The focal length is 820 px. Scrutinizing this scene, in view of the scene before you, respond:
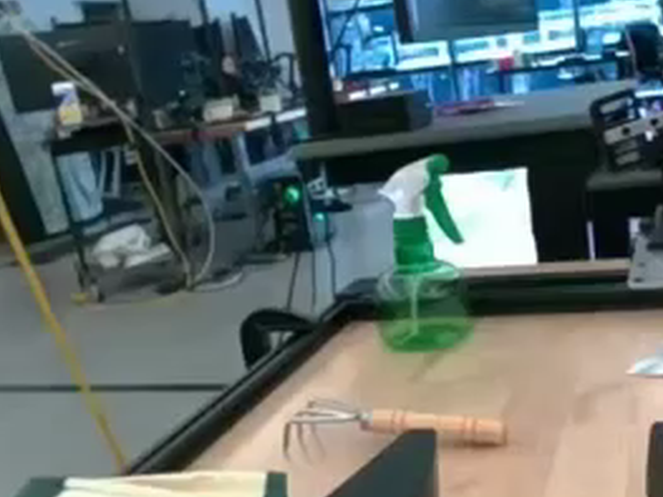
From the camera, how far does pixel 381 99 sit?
1.183 metres

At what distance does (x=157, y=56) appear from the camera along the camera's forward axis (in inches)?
190.49

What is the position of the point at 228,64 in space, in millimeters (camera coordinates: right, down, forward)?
(-589, -1094, 5160)

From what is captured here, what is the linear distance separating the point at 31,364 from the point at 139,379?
623 mm

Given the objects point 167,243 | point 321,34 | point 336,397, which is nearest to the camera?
point 336,397

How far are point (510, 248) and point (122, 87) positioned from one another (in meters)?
3.959

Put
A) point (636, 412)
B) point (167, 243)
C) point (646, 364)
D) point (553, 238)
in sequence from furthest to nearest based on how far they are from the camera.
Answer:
point (167, 243), point (553, 238), point (646, 364), point (636, 412)

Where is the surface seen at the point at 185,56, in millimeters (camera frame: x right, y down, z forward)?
(-810, -1093, 4990)

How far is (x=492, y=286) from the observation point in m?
0.817

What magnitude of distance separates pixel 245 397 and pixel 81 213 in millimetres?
4874

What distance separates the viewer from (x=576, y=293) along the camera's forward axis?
73.7cm

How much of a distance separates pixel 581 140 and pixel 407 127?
0.256 m

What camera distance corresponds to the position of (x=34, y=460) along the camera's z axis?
2.786 meters

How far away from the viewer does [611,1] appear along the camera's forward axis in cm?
406.2

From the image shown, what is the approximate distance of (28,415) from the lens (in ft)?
10.560

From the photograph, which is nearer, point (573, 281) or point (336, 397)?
point (336, 397)

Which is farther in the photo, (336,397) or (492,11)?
(492,11)

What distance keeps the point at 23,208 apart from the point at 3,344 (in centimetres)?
155.8

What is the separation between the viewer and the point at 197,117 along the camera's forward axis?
495.3 centimetres

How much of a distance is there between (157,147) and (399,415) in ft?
14.140

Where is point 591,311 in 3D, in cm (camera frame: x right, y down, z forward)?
(23.8, 5.7, 72.2)

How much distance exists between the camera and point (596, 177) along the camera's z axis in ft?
3.432

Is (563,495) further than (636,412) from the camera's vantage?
No
